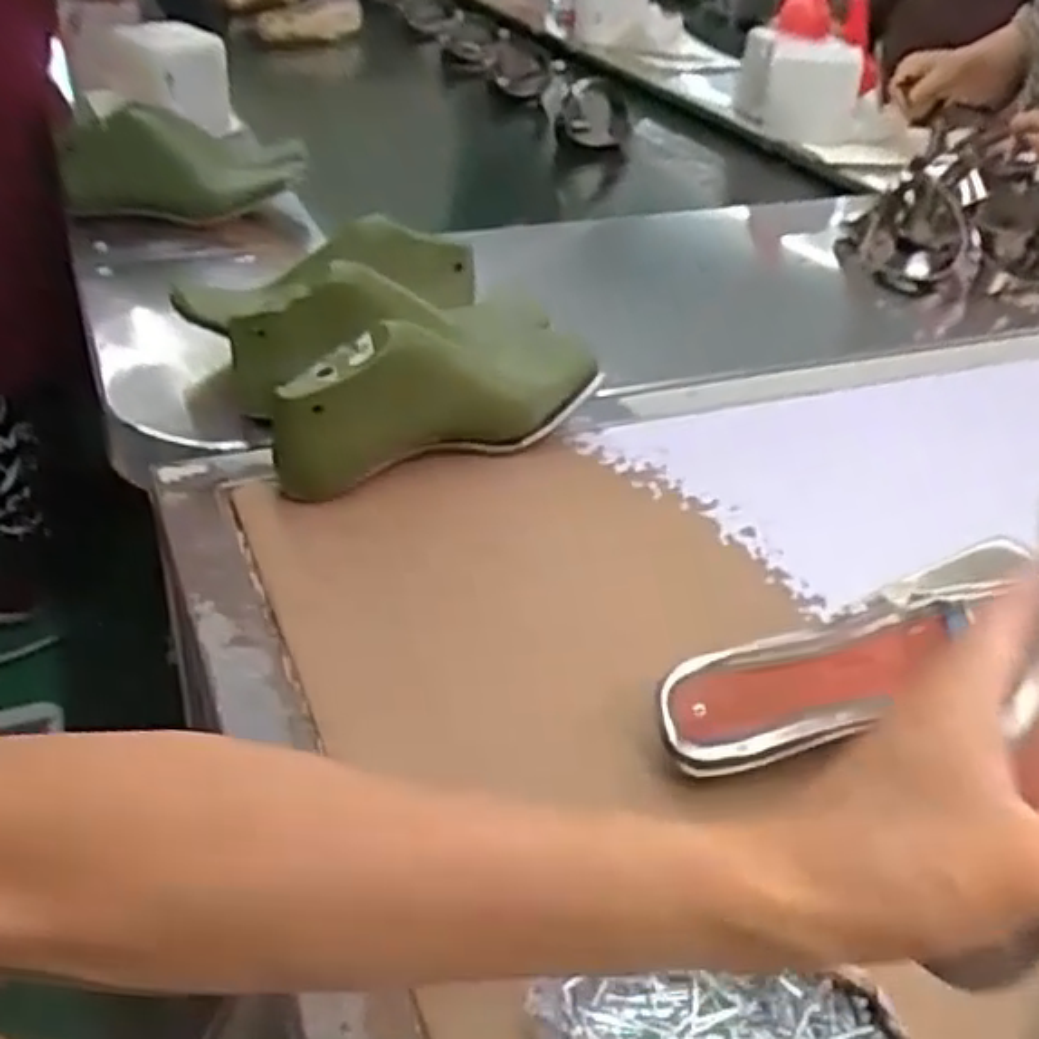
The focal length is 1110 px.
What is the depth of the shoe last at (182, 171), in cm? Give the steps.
Endpoints: (58, 154), (304, 173)
True size ≈ 24.3 cm
Size in the image = √((304 - 58)² + (173 - 154)²) = 247 px
Depth = focal length · true size / size in the image = 1110 · 24.3 / 247 = 109.2 cm
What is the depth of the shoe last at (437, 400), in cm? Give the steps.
Endpoints: (272, 447), (596, 360)
True size ≈ 21.9 cm
Size in the image = √((596 - 272)² + (447 - 360)²) = 335 px
Depth = focal length · true size / size in the image = 1110 · 21.9 / 335 = 72.6 cm
